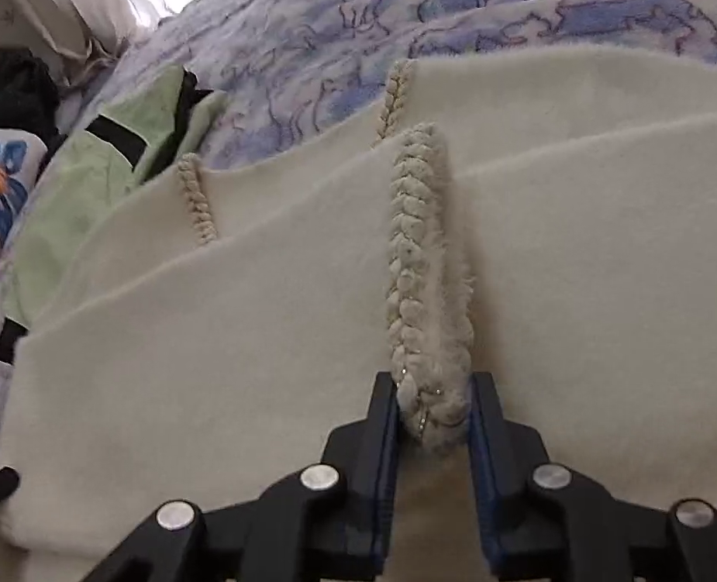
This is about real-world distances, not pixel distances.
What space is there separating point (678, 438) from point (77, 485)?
30.6 centimetres

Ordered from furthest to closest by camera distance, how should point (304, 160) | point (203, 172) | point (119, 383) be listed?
1. point (203, 172)
2. point (304, 160)
3. point (119, 383)

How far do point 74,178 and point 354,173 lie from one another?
1.385ft

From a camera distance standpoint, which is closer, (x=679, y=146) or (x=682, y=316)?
(x=682, y=316)

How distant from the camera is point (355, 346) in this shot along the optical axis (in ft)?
0.52

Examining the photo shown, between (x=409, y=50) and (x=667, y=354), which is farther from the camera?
(x=409, y=50)

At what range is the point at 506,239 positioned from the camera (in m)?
0.18

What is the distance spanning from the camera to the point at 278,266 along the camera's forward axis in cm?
20.0

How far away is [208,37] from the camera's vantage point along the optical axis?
66.7 centimetres

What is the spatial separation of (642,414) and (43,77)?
1.32m

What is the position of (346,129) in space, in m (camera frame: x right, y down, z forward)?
(-0.010, -0.101, 0.286)

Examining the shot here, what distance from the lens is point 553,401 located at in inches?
5.38

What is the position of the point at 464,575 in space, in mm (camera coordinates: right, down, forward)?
(29, 87, 123)

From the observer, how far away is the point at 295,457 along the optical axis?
0.537ft

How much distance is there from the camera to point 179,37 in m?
0.78

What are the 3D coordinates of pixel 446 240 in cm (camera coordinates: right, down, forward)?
(2.7, -1.5, 14.3)

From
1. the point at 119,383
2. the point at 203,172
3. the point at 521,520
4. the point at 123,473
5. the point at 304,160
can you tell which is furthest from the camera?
the point at 203,172

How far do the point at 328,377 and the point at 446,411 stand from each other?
2.44 inches

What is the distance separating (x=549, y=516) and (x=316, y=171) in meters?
0.24

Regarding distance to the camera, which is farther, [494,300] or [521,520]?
[494,300]

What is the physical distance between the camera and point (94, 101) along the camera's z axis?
93.6 cm

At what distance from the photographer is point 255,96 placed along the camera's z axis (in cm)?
40.9

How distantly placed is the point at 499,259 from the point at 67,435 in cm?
29.6
